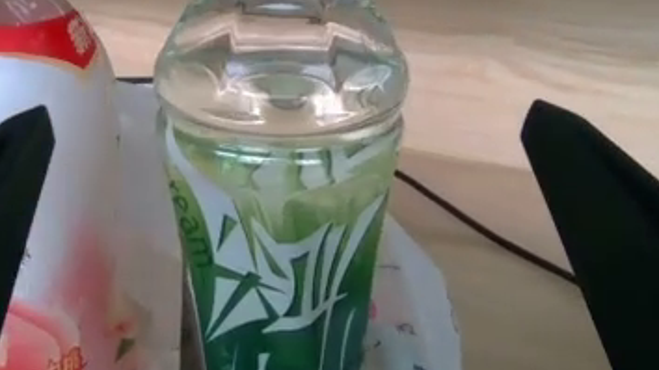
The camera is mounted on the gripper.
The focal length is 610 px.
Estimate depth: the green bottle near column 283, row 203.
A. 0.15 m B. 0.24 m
A
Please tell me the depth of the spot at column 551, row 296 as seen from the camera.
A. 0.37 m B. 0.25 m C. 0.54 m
A
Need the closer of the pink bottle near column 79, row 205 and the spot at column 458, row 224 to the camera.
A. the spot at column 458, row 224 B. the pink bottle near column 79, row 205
B
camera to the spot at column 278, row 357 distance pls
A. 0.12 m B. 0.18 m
B
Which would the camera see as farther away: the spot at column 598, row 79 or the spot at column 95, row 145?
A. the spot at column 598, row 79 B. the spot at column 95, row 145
A
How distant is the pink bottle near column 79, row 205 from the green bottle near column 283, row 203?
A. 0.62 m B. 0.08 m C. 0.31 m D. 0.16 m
B
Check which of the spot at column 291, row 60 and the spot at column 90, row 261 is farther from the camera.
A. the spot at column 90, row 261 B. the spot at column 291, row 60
A
